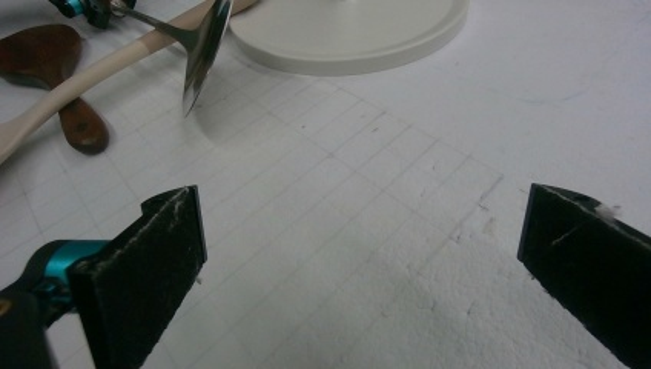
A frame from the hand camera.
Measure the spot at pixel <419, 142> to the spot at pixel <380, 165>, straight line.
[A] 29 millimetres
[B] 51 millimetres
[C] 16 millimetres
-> [A]
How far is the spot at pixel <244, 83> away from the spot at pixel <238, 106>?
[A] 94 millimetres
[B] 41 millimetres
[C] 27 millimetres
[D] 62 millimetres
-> [C]
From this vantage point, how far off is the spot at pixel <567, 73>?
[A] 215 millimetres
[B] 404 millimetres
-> [A]
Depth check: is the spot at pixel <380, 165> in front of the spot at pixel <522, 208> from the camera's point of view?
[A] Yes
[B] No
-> [B]
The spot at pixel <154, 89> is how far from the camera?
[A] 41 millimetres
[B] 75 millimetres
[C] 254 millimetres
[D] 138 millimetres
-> [C]
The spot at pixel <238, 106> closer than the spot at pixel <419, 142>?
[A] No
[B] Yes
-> [A]
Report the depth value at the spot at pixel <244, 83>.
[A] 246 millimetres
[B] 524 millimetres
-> [A]
